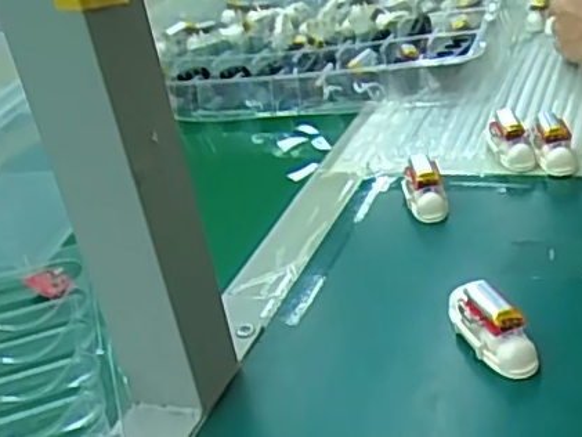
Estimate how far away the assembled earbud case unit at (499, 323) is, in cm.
37.3
